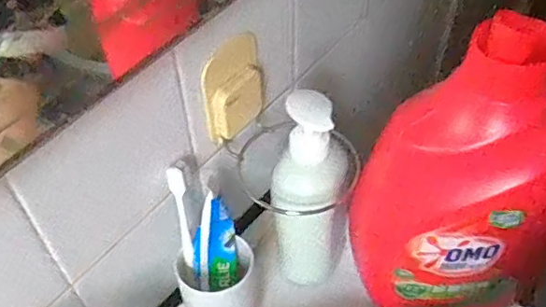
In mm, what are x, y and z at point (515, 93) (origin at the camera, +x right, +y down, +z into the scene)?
(149, -37, 347)

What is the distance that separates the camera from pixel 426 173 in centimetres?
39.2

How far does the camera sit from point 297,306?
54.9cm

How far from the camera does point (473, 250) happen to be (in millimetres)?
432

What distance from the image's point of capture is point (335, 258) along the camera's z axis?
0.561 meters

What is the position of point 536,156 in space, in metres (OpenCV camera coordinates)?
(0.169, 0.002, 0.361)

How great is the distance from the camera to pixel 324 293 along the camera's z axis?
0.554 metres

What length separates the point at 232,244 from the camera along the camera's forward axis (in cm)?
49.0

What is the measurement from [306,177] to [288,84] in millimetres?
125

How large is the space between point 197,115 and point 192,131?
0.015 metres

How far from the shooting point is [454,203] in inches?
15.54

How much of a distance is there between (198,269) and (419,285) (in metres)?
0.197

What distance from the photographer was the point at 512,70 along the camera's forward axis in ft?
1.118

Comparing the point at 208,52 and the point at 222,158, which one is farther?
the point at 222,158

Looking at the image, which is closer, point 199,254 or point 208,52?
point 208,52

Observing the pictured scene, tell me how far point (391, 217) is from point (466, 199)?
0.061 metres

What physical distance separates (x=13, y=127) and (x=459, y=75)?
45.5cm

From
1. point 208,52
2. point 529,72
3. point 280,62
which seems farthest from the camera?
point 280,62

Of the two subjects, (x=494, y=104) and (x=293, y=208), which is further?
(x=293, y=208)

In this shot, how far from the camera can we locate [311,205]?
0.477 metres

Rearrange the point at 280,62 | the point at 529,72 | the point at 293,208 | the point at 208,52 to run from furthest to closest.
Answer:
the point at 280,62, the point at 293,208, the point at 208,52, the point at 529,72

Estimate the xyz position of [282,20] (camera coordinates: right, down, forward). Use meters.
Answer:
(0.008, -0.125, 0.509)

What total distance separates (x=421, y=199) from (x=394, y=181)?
0.024m
